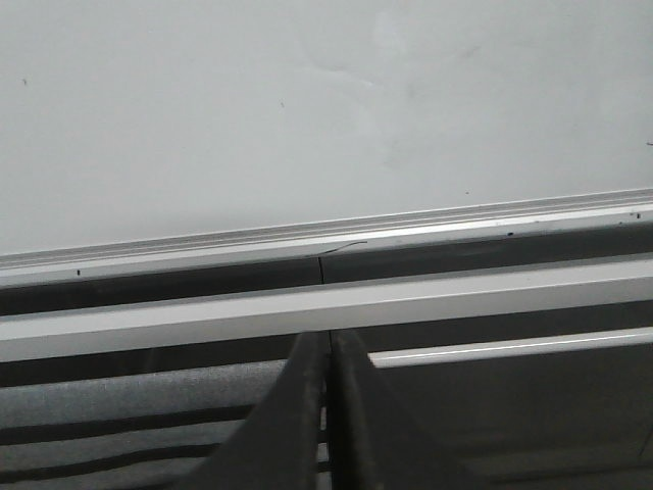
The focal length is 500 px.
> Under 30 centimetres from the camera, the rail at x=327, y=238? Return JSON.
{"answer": true}
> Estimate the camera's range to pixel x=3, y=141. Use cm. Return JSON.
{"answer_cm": 22.1}
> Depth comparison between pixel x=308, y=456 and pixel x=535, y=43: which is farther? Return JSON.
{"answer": "pixel x=535, y=43"}
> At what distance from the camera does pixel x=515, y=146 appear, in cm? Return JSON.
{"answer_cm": 23.4}
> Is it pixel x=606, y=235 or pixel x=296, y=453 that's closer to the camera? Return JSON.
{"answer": "pixel x=296, y=453"}
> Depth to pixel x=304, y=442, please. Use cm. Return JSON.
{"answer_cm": 7.1}
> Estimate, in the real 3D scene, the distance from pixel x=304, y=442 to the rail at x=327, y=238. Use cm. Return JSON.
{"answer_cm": 18.4}
